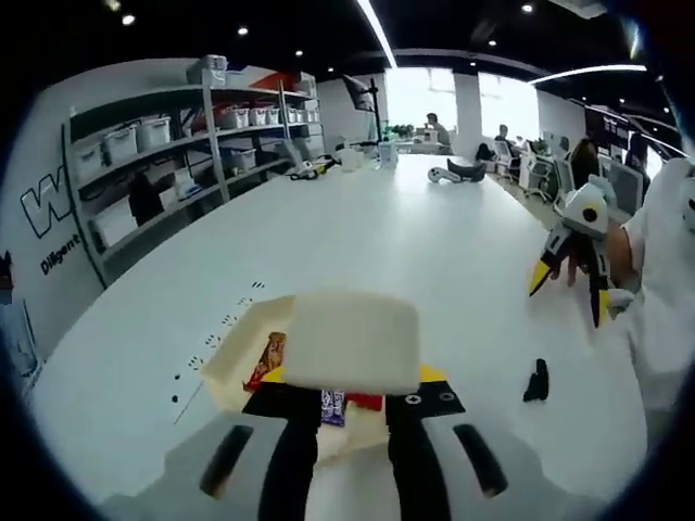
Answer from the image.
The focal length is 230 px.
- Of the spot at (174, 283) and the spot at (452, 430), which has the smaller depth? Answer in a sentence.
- Of the two, the spot at (174, 283) and the spot at (452, 430), the one nearest the camera is the spot at (452, 430).
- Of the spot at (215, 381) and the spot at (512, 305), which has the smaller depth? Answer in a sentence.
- Of the two, the spot at (215, 381) and the spot at (512, 305), the one nearest the camera is the spot at (215, 381).
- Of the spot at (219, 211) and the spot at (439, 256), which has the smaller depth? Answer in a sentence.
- Of the two, the spot at (219, 211) and the spot at (439, 256), the one nearest the camera is the spot at (439, 256).
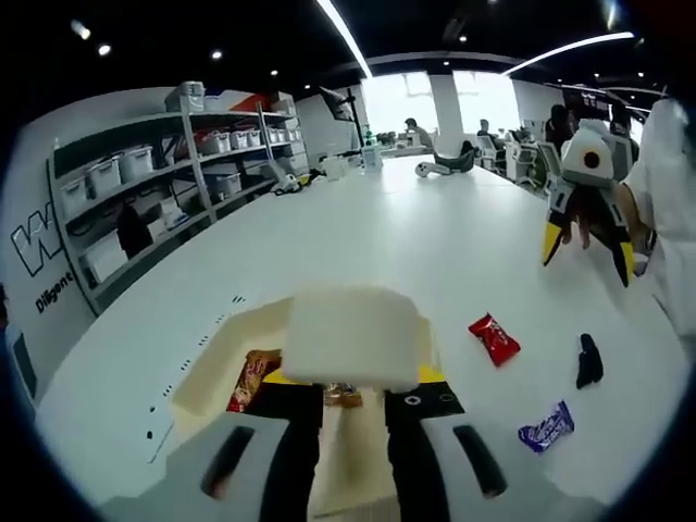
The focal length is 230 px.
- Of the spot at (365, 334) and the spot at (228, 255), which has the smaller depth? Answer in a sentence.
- Of the two, the spot at (365, 334) and the spot at (228, 255), the one nearest the camera is the spot at (365, 334).
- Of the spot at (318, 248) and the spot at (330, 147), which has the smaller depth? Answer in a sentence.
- Of the two, the spot at (318, 248) and the spot at (330, 147), the one nearest the camera is the spot at (318, 248).
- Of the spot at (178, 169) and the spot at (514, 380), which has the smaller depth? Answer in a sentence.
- Of the two, the spot at (178, 169) and the spot at (514, 380), the one nearest the camera is the spot at (514, 380).
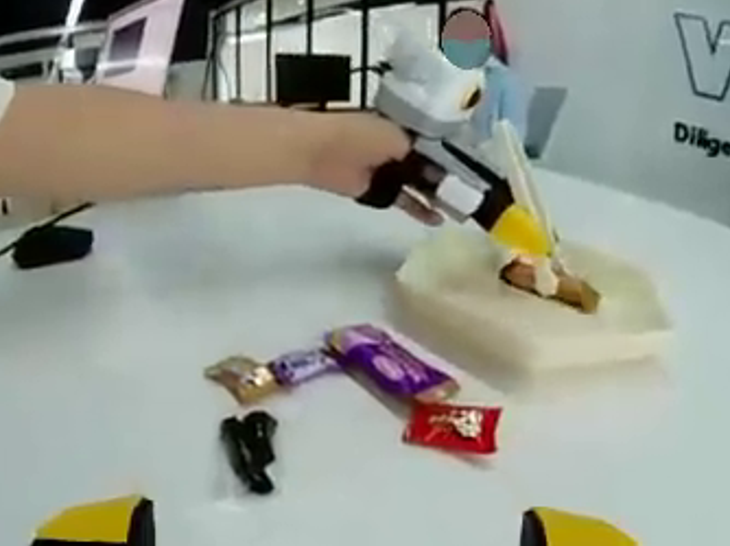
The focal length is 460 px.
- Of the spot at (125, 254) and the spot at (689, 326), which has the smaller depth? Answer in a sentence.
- Of the two, the spot at (125, 254) and the spot at (689, 326), the one nearest the camera is the spot at (689, 326).
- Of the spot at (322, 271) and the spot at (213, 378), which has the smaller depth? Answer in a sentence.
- Of the two, the spot at (322, 271) and the spot at (213, 378), the one nearest the camera is the spot at (213, 378).
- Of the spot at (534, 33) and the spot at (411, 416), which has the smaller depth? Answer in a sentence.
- Of the two, the spot at (534, 33) and the spot at (411, 416), the one nearest the camera is the spot at (411, 416).
